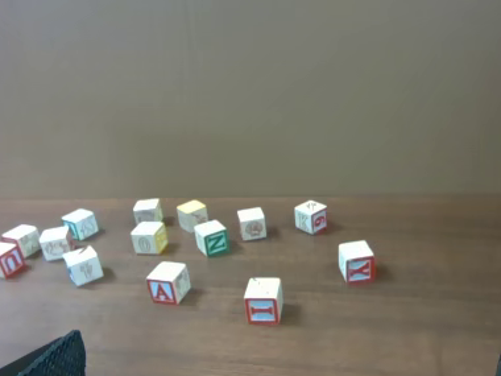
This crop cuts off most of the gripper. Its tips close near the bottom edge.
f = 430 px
Input: What side-to-side motion aligns the claw with the animal-marked cube at pixel <264, 289>? [centimeters] Reply in plain English.
Output: Close to 2.6 cm left.
Input: Along the approach direction, how far must the gripper still advance to reach the animal-marked cube at pixel <264, 289>? [centimeters] Reply in plain English.
Output: Approx. 24.5 cm.
